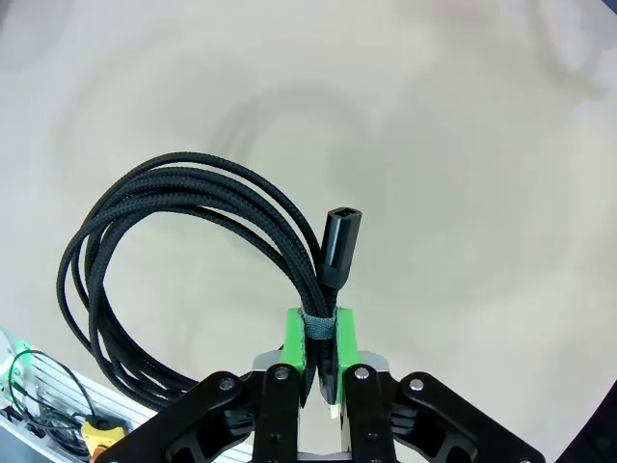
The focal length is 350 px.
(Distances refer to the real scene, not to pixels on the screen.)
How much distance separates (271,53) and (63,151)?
0.202 metres

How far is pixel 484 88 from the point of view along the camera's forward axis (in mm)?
231

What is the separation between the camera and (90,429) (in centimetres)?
47.1

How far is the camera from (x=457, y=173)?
25.1 centimetres

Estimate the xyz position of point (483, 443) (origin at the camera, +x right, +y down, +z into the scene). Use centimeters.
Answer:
(4.5, 5.2, 7.1)

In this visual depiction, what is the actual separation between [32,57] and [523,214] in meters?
0.477

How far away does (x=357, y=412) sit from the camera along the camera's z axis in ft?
0.275

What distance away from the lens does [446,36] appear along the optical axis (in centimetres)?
22.2

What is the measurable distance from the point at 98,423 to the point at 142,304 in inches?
16.39

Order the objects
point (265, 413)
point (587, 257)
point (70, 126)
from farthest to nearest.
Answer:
point (587, 257), point (70, 126), point (265, 413)

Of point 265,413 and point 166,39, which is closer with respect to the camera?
point 265,413

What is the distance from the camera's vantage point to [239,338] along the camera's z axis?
29.4cm

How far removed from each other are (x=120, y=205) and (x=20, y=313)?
333mm

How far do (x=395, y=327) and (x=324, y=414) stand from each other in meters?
0.118

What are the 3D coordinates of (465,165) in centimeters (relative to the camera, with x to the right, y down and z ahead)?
(12.1, -5.8, 24.9)

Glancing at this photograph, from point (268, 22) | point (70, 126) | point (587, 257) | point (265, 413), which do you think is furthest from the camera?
point (587, 257)

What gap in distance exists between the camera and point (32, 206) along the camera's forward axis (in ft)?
0.872

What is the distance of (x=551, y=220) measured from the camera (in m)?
0.258

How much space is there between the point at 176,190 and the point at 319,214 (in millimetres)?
149

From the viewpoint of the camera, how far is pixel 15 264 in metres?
0.284

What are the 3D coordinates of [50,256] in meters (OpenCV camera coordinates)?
(-0.256, 0.016, 0.279)

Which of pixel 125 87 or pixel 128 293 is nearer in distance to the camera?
pixel 125 87
